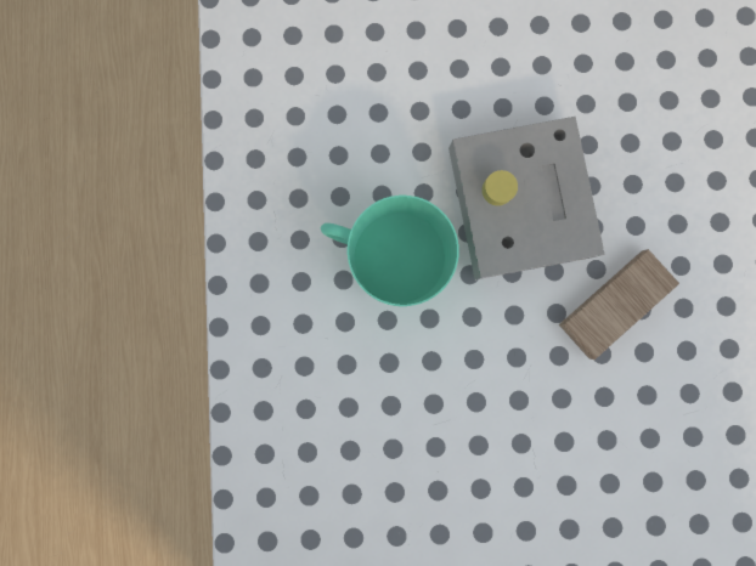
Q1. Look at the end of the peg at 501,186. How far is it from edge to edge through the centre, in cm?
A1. ~3 cm

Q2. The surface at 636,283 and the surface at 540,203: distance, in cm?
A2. ~12 cm

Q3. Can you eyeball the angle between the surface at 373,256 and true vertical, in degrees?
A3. ~90 degrees

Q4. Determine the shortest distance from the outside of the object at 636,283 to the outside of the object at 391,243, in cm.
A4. ~12 cm

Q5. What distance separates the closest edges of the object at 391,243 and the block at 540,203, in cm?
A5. ~2 cm

